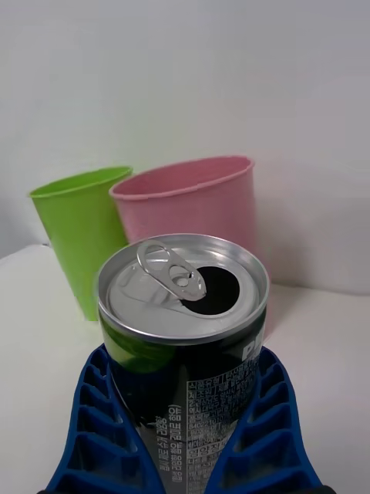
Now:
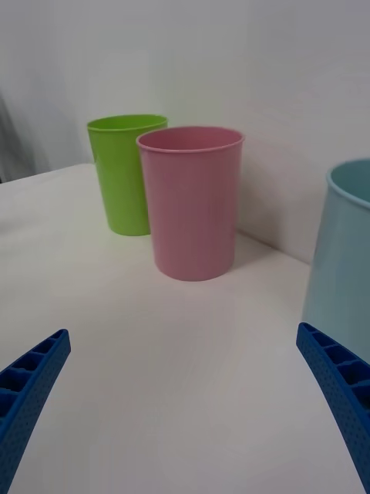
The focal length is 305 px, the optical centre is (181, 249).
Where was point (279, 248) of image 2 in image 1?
[309, 286]
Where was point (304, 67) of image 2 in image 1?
[297, 64]
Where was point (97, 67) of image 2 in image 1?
[26, 134]
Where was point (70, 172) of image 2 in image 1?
[15, 259]
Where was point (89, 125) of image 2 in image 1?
[32, 194]
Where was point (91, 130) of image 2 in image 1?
[37, 198]
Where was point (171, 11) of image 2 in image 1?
[108, 47]
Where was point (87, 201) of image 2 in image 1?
[46, 289]
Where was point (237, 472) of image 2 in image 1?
out of view
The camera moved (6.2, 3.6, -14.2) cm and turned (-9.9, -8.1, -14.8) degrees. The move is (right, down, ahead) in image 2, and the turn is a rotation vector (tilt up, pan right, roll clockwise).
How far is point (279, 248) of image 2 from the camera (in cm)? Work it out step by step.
In image 1: (309, 286)
Lens distortion: small
Corrected for the turn = (309, 286) rotated by (9.9, 8.1, 14.8) degrees = (352, 273)
Shift in x = 352 - 279 = 73 px
Pixels from centre = 352 - 181 = 171 px
Depth = (focal length · move right - pixels from centre · move ahead) / shift = (305 · 6.2 - 171 · (-14.2)) / 73 = (1891 - (-2428.2)) / 73 = 4319.2 / 73 = 59.2 cm
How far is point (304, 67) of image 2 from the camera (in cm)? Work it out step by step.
In image 1: (297, 64)
Lens distortion: small
Corrected for the turn = (297, 64) rotated by (9.9, 8.1, 14.8) degrees = (431, 15)
Shift in x = 431 - 304 = 127 px
Pixels from centre = 431 - 181 = 250 px
Depth = (focal length · move right - pixels from centre · move ahead) / shift = (305 · 6.2 - 250 · (-14.2)) / 127 = (1891 - (-3550)) / 127 = 5441 / 127 = 42.8 cm
